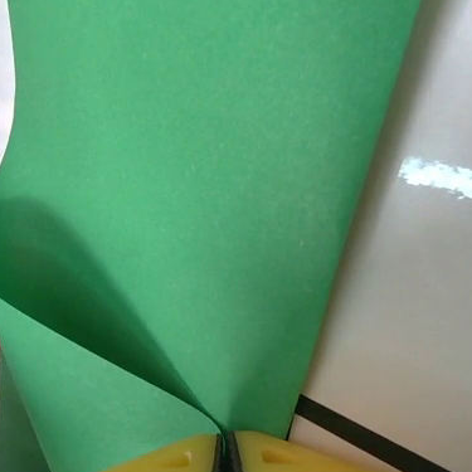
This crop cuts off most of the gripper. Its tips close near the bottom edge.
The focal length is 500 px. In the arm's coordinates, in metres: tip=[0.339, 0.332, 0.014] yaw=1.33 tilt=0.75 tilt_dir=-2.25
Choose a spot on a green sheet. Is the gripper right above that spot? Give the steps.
Green sheet: pixel (157, 237)
Going straight down, the gripper lands at: (236, 452)
Error right in the image ≈ -0.013 m
Error up in the image ≈ 0.041 m
Image right, in the arm's axes = (cos(yaw), sin(yaw)) = (cos(1.33), sin(1.33)) = (0.238, 0.971)
Image up, in the arm's axes = (-sin(yaw), cos(yaw)) = (-0.971, 0.238)
Move = error right · image right + error up · image up = -0.013 · (0.238, 0.971) + 0.041 · (-0.971, 0.238) = (-0.043, -0.003) m
New position = tip + move = (0.339, 0.332) + (-0.043, -0.003) = (0.296, 0.329) m
Length of the move = √((-0.043)² + (-0.003)²) = 0.043 m
Lined up (within 0.02 m)? 0.043 ≥ 0.02, so no
